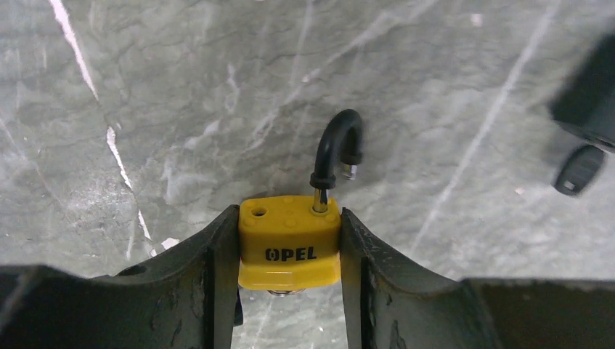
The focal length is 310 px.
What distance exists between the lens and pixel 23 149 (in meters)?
0.126

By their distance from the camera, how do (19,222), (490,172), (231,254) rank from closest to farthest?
(231,254) < (19,222) < (490,172)

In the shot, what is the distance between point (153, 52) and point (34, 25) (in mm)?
38

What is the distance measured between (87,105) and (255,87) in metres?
0.067

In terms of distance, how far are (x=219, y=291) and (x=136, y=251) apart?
0.284 ft

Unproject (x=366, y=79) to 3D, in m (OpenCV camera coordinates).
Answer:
(0.026, -0.042, 0.139)

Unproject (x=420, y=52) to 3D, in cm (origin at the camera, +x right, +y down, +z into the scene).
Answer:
(5.0, -5.4, 13.8)

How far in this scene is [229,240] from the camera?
4.23 inches

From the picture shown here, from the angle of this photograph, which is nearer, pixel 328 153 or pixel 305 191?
pixel 328 153

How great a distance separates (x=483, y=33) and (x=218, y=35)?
0.115 m

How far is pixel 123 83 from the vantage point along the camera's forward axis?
122mm

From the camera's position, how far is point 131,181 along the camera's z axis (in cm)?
14.0

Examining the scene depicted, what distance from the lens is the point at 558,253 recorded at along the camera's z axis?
0.736 feet

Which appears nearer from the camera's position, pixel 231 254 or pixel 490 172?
pixel 231 254

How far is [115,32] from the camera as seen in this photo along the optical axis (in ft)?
0.373

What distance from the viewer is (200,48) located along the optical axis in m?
0.121

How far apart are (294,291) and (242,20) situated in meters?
0.117

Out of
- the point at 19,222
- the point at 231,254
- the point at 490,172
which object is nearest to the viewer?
the point at 231,254

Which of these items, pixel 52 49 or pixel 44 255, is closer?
pixel 52 49

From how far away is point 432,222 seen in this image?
186 millimetres

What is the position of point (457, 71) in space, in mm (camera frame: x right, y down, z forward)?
(70, -48, 146)

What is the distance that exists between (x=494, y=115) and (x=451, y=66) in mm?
39

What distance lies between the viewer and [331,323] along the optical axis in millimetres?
212
